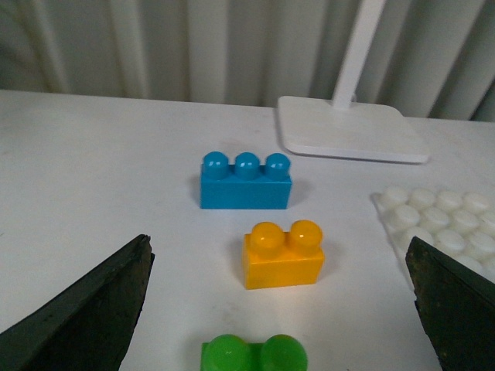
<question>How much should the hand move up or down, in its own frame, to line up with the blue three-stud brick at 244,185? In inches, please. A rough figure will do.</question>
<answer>down 4 in</answer>
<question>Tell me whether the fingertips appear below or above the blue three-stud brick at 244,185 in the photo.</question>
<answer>below</answer>
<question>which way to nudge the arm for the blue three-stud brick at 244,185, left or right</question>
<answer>left</answer>
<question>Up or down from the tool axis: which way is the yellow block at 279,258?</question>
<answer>down</answer>
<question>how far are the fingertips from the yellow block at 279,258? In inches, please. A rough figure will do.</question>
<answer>~6 in</answer>
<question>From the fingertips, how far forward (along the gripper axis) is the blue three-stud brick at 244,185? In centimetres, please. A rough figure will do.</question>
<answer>~20 cm</answer>
